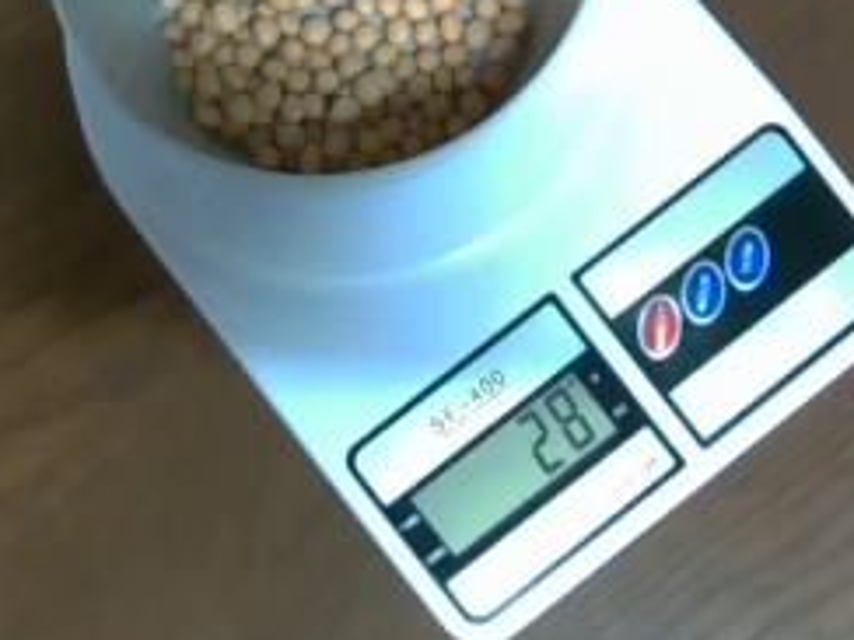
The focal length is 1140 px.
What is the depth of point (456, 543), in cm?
28.3
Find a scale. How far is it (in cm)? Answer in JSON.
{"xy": [530, 313], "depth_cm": 28.7}
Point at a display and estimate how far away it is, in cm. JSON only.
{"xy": [561, 428], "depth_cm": 28.6}
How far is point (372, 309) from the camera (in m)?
0.285
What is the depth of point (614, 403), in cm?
28.6
